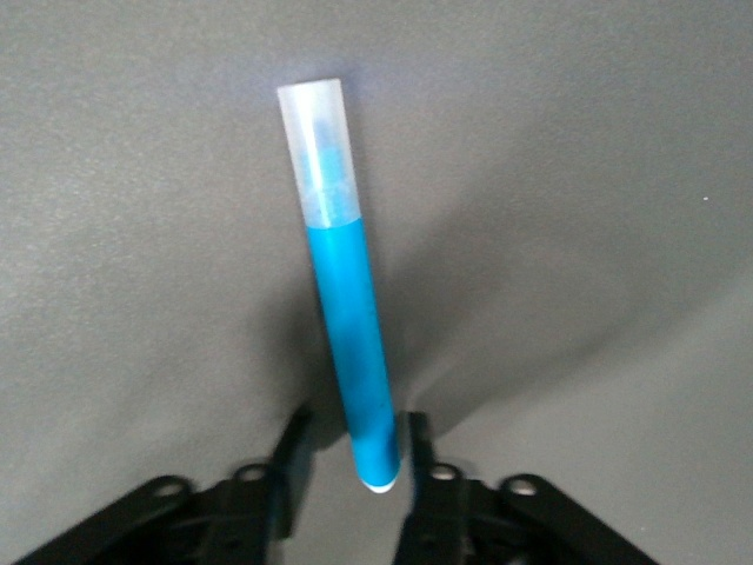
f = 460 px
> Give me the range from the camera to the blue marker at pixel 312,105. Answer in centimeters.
10.8 centimeters.
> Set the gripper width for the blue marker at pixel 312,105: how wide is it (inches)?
I'd say 0.6 inches.
